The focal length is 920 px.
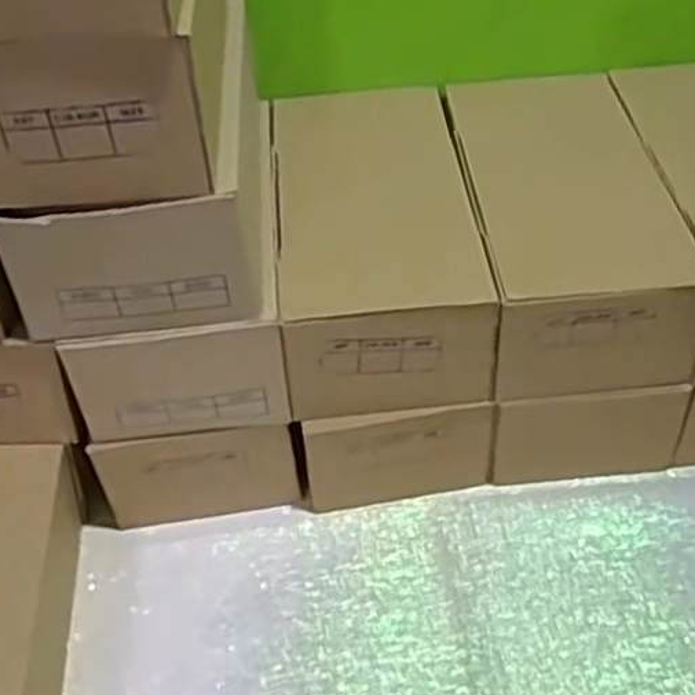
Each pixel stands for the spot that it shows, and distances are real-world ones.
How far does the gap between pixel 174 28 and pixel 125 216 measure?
0.119m

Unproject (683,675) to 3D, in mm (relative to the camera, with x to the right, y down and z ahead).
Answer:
(222, 217, 615)

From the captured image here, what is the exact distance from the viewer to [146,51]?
0.446 m

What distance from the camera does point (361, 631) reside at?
25.41 inches

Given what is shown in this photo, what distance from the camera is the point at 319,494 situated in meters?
0.704

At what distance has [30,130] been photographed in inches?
18.72

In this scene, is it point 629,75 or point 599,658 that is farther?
point 629,75

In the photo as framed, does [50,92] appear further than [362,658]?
No

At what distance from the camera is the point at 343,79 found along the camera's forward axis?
0.763 metres

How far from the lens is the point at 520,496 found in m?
0.719

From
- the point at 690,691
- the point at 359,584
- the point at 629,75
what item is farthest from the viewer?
the point at 629,75

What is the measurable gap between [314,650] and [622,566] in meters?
0.229

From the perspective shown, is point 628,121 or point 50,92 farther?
point 628,121

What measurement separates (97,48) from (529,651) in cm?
46.6

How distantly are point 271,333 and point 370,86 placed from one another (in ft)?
0.931

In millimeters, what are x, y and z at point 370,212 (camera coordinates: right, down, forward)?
(17, -97, 658)

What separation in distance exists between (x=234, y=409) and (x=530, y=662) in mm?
262

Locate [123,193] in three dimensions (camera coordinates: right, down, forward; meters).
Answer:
(-0.122, -0.084, 0.503)

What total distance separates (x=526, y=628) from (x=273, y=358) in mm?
256

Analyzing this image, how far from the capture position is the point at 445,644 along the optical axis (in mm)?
634

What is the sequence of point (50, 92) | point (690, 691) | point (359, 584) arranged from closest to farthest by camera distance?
1. point (50, 92)
2. point (690, 691)
3. point (359, 584)

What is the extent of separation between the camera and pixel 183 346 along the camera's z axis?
0.588 m

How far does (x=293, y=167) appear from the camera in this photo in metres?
0.706
